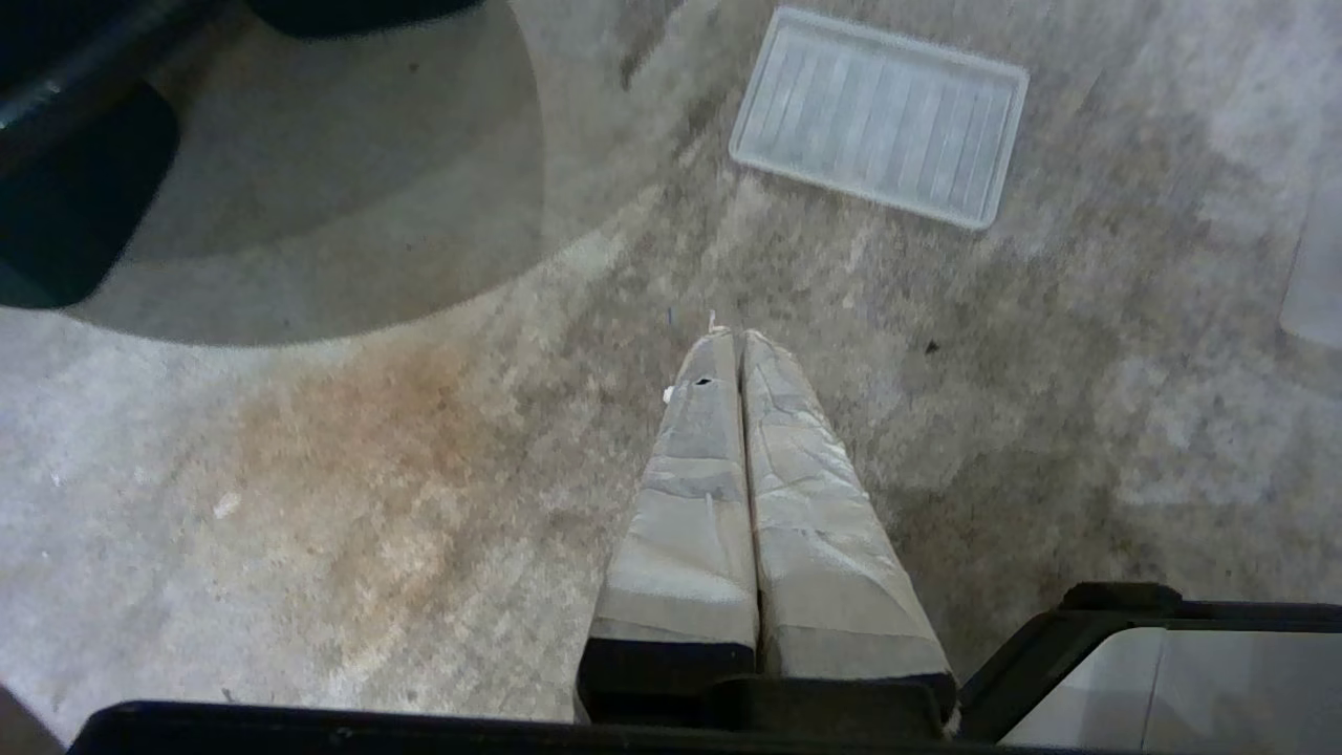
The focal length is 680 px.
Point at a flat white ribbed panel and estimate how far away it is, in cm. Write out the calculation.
Position in the image: (879, 117)
Opposite edges: (749, 82), (1011, 152)
Apparent span = √((1011 - 749)² + (152 - 82)²) = 271 px
True span ≈ 27.4 cm
Distance = focal length · true span / apparent span = 680 · 27.4 / 271 = 68.8 cm
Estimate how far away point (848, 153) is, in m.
0.681
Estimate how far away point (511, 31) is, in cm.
72.5
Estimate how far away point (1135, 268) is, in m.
0.648
